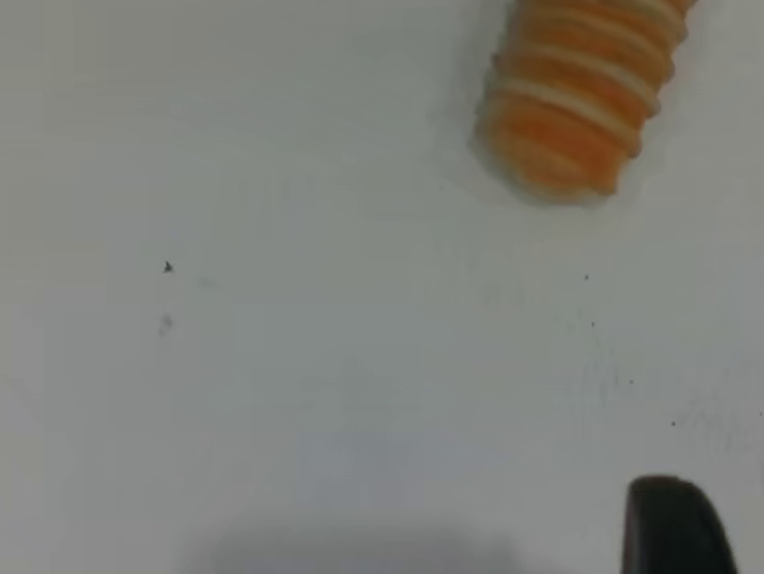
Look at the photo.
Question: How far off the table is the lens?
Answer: 430 millimetres

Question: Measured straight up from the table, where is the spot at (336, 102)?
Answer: 0 millimetres

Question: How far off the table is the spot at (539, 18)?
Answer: 35 millimetres

